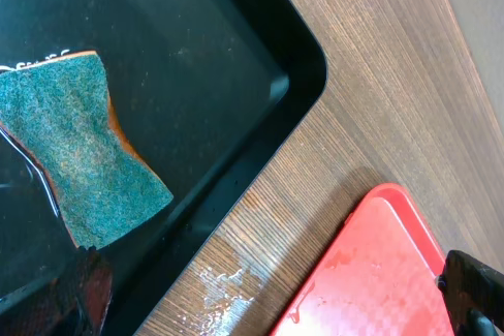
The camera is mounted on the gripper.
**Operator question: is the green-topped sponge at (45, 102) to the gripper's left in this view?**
yes

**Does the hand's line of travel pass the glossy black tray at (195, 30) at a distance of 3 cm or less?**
no

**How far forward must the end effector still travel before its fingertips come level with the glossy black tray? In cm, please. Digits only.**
15.8

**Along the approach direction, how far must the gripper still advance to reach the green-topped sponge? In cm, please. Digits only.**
7.0

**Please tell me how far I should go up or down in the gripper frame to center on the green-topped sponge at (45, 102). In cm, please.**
2.7 up

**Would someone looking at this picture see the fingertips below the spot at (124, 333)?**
no

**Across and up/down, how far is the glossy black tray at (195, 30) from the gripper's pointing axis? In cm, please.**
5.1 left / 4.7 up

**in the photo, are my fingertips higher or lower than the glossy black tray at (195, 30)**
lower

